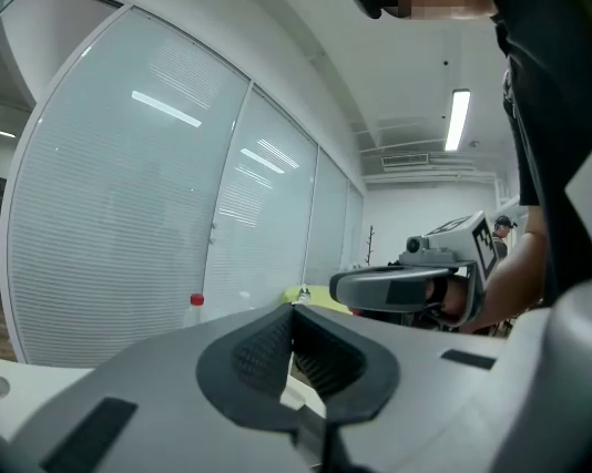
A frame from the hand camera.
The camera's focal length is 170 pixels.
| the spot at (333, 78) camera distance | 1.87 m |
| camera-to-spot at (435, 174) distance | 2.62 m |
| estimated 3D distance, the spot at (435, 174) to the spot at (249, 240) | 3.59 m |
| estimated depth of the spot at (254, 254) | 1.27 m |
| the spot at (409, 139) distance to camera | 2.64 m |
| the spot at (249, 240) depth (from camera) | 1.22 m |
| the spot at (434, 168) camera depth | 2.60 m |
